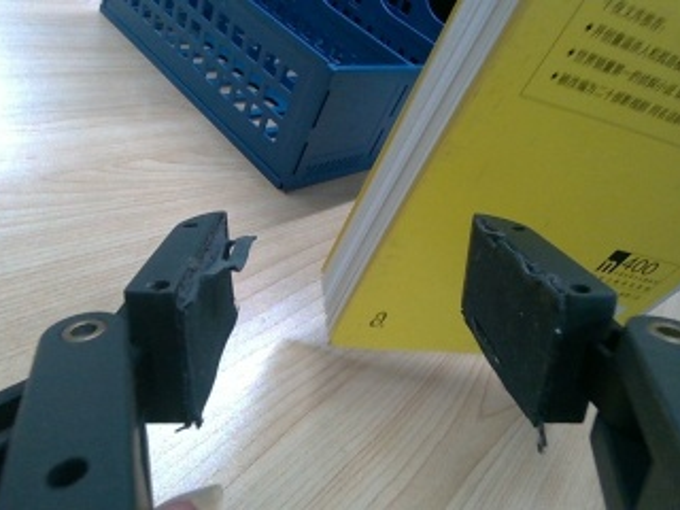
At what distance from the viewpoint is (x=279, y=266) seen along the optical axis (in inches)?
10.13

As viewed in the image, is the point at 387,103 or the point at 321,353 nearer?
the point at 321,353

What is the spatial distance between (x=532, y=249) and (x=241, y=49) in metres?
0.264

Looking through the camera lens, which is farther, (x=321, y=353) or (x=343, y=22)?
(x=343, y=22)

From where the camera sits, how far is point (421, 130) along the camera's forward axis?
163 millimetres

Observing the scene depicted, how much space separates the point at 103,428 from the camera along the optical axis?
54 mm

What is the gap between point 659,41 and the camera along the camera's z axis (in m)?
0.142

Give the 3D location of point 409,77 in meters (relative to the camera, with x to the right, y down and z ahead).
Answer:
(0.047, -0.120, 0.315)

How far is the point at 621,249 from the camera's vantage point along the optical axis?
205 mm

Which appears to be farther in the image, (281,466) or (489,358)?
(281,466)

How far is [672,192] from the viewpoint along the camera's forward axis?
186 millimetres

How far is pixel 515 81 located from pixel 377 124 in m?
0.193

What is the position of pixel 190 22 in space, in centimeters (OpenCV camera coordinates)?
(-10.6, -16.5, 32.1)

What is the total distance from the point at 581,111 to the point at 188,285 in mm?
140

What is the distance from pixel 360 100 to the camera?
29.3cm

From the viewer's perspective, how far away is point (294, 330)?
0.755ft

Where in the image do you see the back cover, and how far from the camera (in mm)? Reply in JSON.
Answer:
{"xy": [559, 128], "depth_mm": 158}
